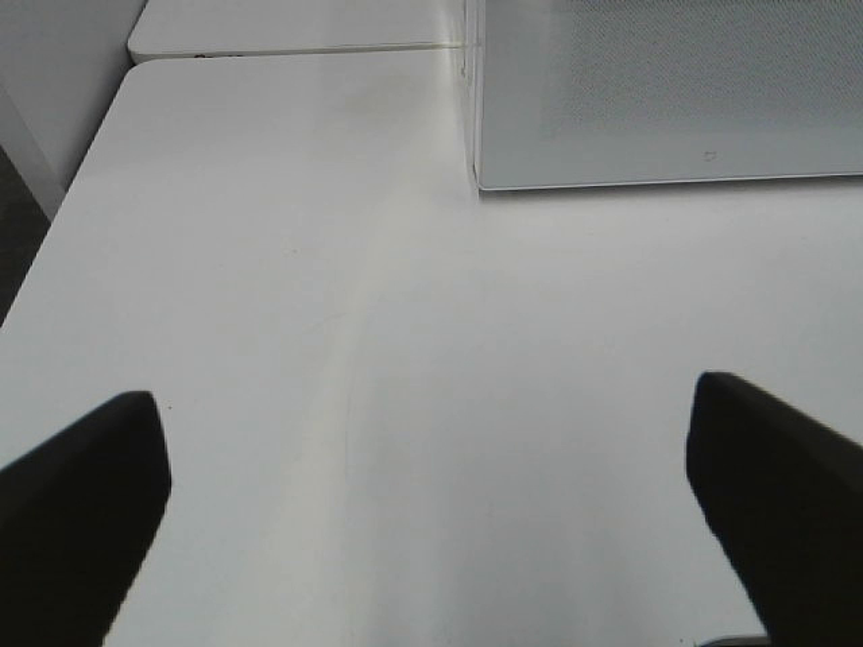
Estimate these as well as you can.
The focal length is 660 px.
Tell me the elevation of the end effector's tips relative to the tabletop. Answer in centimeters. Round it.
I'd estimate 25 centimeters.
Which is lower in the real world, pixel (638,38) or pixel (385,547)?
Pixel (385,547) is lower.
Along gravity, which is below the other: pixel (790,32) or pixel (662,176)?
It's pixel (662,176).
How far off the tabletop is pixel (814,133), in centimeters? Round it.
It's 5 centimeters up.
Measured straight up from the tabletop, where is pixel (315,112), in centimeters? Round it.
Its height is 0 centimeters.
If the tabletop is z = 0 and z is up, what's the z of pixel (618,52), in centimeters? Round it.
It's 13 centimeters up.
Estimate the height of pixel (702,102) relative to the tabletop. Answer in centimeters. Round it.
It's 8 centimeters up.
